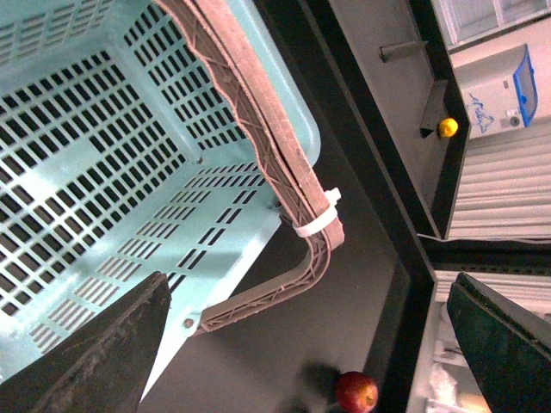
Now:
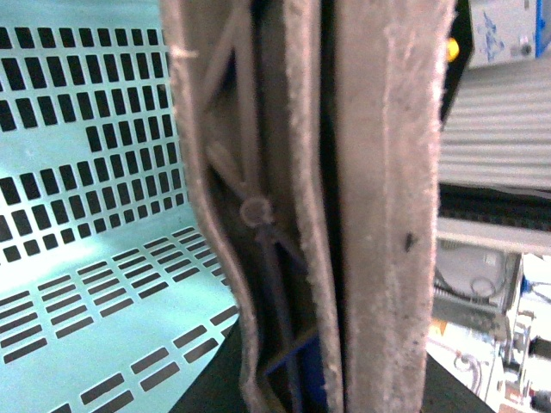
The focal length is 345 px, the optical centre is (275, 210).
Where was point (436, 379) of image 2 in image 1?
on the gripper
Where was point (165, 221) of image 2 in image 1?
hidden
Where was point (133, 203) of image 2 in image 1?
hidden
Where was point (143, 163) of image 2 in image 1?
hidden
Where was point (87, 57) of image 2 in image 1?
hidden
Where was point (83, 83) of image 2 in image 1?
hidden
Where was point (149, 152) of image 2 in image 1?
hidden
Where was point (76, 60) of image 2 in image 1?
hidden
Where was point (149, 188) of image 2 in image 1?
hidden
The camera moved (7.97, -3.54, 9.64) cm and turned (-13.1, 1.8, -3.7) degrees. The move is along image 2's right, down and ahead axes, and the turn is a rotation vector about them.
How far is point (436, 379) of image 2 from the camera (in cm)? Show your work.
Same point in image 1: it moves with the camera, so can't triangulate
Depth by eye ≈ 6.1 cm
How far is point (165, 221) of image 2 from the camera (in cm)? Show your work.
Same point in image 1: hidden, so can't triangulate
Depth by eye ≈ 16.7 cm
